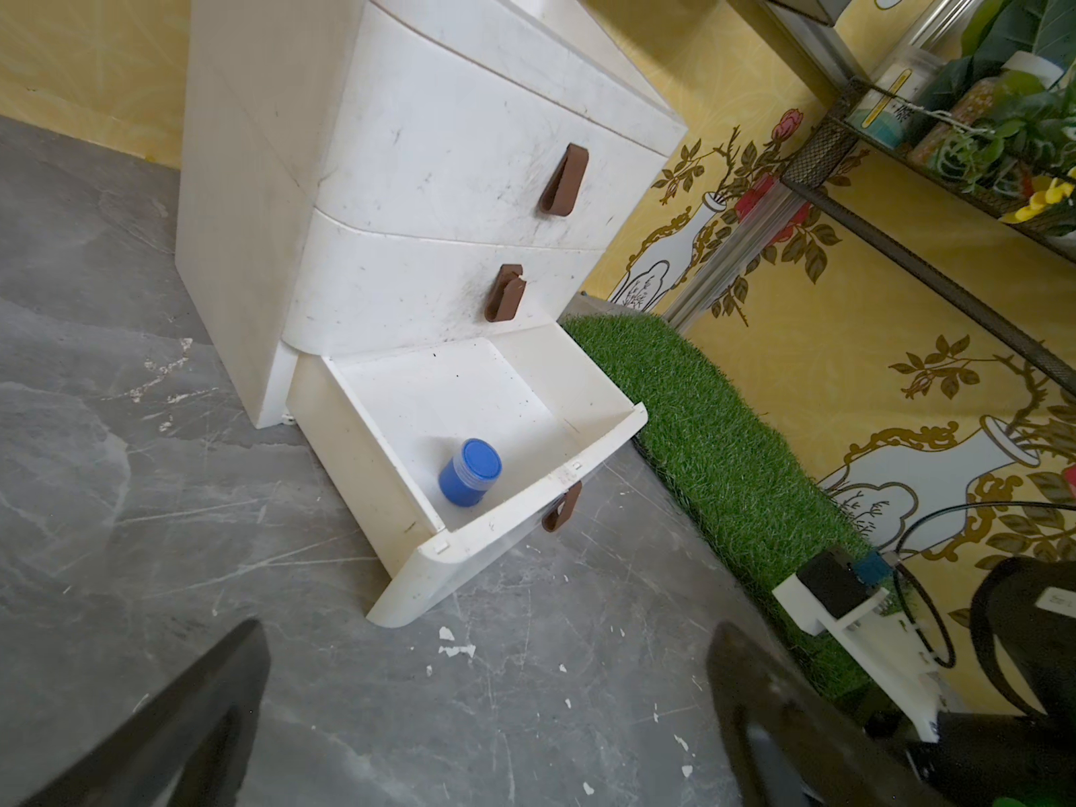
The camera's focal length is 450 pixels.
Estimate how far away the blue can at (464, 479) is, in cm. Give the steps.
True span ≈ 4.6 cm
Edge pixels: (449, 499), (492, 446)
Span in pixels = sqrt((492 - 449)^2 + (499 - 446)^2) = 68 px
Distance from the camera = focal length * true span / span in pixels = 450 * 4.6 / 68 = 30.4 cm
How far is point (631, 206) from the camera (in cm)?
33.1
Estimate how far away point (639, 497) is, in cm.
44.4
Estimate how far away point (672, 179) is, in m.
0.683
